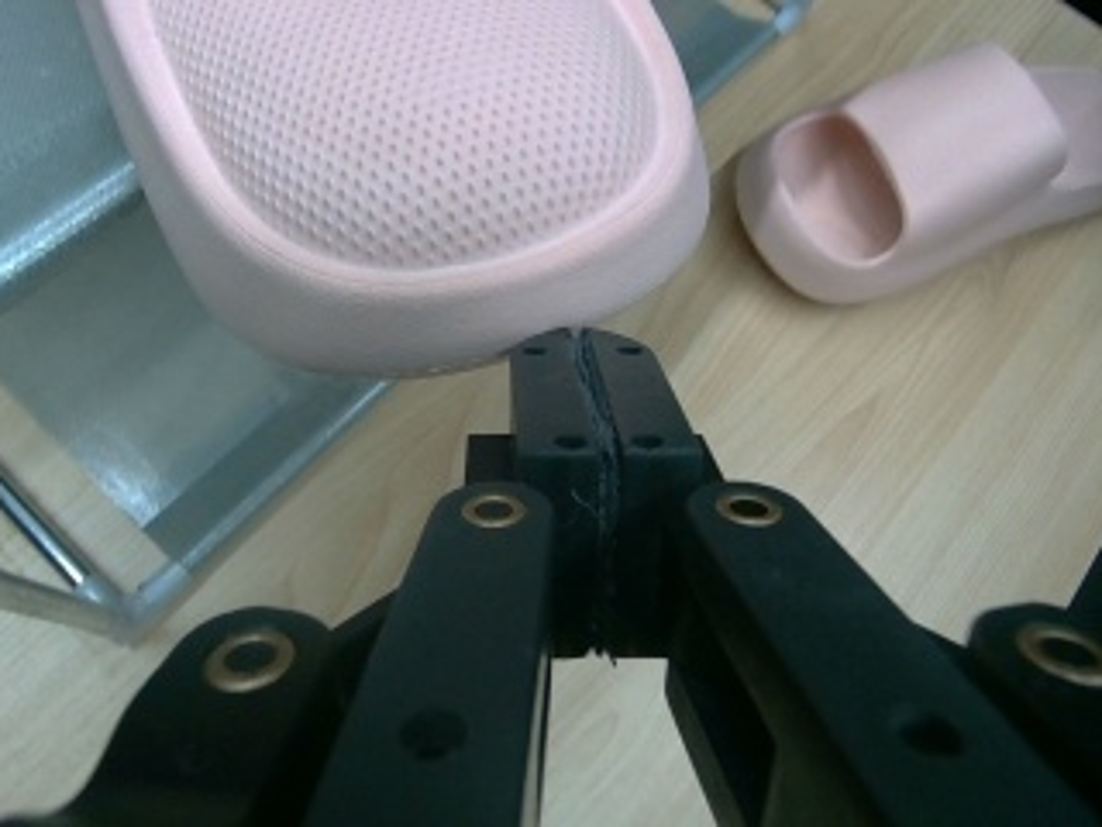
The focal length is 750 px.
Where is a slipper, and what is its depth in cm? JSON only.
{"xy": [983, 146], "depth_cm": 33.0}
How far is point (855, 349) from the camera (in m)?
0.37
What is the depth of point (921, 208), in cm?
33.2
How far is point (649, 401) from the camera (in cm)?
10.1
